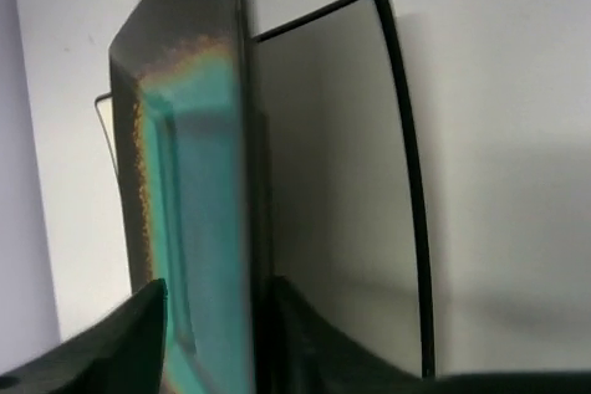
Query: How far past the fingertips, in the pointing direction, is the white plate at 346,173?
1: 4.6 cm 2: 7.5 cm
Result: 1: 4.6 cm
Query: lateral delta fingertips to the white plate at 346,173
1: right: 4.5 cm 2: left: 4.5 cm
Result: 1: right: 4.5 cm
